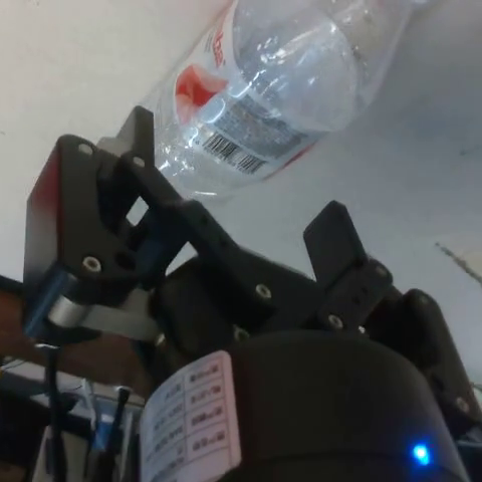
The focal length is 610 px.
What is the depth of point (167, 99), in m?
0.292
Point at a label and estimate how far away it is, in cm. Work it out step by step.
Pixel: (237, 131)
Edge pixels: (197, 45), (272, 172)
Size in the image = sqrt((272 - 197)**2 + (172 - 45)**2) = 147 px
Real size ~ 6.4 cm
Depth = focal length * real size / size in the image = 610 * 6.4 / 147 = 26.6 cm
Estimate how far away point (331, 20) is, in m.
0.216
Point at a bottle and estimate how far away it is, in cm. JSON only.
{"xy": [282, 72], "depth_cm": 22.9}
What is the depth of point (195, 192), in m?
0.306
